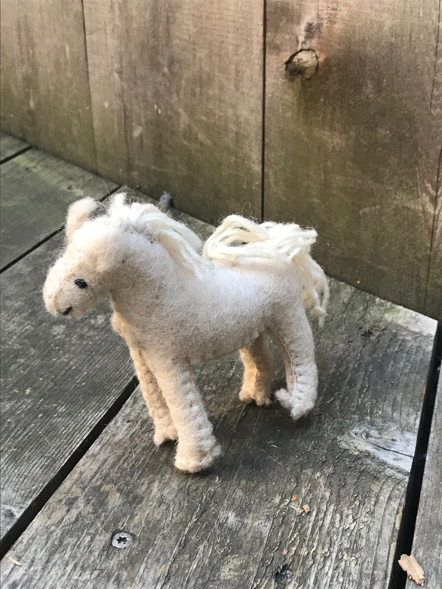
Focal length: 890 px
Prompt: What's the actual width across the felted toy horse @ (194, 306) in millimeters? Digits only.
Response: 130

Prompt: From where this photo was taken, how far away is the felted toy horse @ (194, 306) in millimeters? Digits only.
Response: 399

